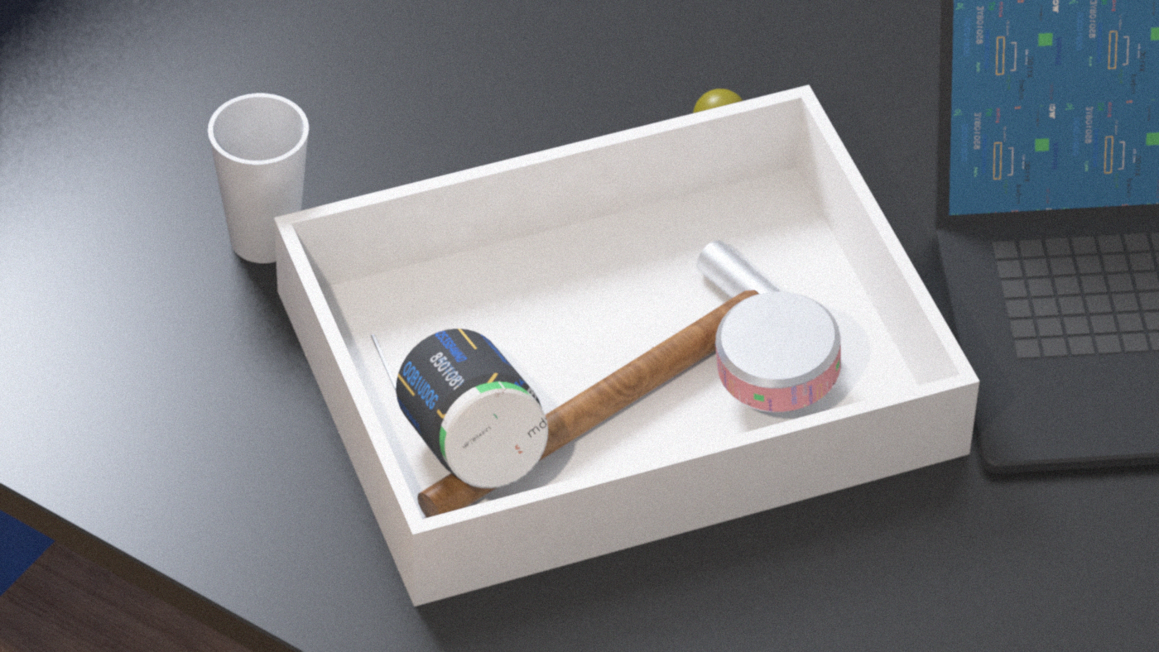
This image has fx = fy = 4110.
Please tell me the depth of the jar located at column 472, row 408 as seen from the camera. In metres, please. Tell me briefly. Approximately 2.69 m.
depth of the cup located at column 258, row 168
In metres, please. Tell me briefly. Around 2.83 m.
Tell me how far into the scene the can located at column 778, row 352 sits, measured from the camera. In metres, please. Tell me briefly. I'd estimate 2.79 m.
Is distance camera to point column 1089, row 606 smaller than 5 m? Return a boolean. True
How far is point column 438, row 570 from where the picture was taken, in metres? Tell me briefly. 2.69 m or so.
